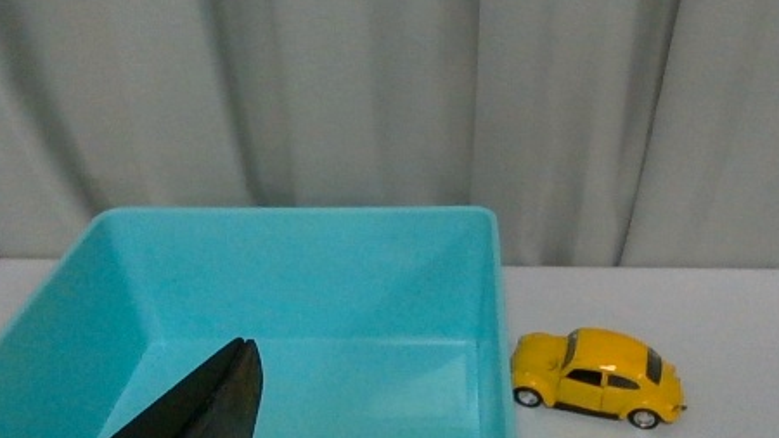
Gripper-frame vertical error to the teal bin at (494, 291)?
down: 6.2 inches

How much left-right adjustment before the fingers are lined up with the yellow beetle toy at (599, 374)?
right: 2.7 inches

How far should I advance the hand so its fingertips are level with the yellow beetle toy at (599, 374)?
8.6 inches

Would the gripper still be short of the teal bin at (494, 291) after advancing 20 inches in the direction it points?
no

